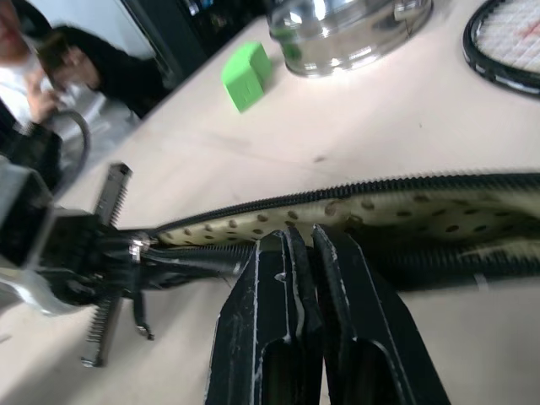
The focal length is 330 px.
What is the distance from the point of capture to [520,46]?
273 mm

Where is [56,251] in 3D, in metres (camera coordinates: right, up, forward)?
(-0.100, -0.023, 0.157)

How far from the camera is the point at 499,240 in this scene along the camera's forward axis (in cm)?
8.3

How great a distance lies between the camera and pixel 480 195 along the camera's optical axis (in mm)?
79

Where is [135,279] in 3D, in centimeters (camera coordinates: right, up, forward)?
(-6.8, -4.0, 17.4)

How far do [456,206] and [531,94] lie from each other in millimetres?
247

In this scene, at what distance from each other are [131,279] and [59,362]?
207 mm

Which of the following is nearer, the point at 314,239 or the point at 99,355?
the point at 314,239

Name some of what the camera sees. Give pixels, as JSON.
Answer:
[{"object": "person", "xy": [12, 44]}]

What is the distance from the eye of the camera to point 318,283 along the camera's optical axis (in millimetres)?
74

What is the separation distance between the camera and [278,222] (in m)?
0.11

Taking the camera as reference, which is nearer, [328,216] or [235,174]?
[328,216]

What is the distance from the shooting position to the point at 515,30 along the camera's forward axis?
0.29m

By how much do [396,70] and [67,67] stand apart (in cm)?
95.3

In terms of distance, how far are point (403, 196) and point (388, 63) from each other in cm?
34.6

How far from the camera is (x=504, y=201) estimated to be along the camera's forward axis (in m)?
0.08

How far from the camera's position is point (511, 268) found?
0.07 meters

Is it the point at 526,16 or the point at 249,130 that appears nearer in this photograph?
the point at 526,16
